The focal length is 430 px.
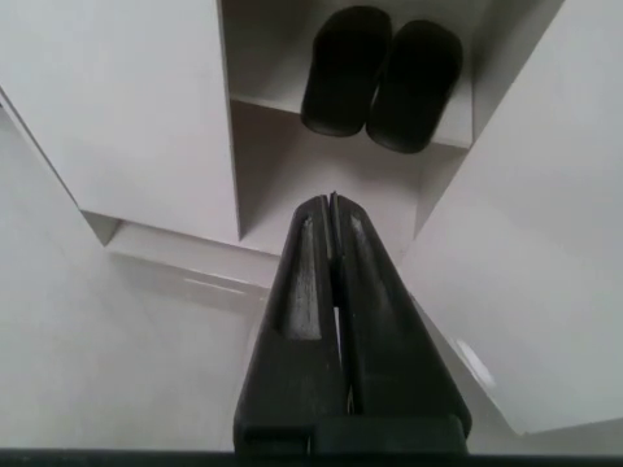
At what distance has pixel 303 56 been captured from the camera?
0.467 meters

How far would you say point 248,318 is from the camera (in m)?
0.672

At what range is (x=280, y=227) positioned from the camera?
2.054 feet

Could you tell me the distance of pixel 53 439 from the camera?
0.568 meters

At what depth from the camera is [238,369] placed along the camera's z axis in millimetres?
630

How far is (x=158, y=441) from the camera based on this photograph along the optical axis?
0.574 meters

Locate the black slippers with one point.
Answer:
[386,84]
